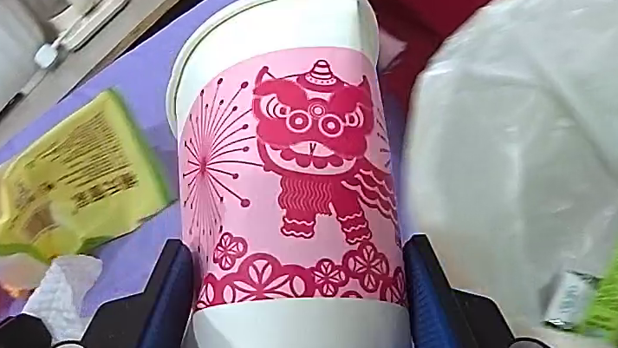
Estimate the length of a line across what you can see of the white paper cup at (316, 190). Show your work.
Real span ≈ 4.6 cm
Endpoints: (181, 204), (393, 183)
Apparent span = √((393 − 181)² + (204 − 183)²) = 213 px
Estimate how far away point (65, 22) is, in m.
0.851
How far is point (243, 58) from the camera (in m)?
0.120
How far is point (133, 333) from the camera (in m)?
0.082
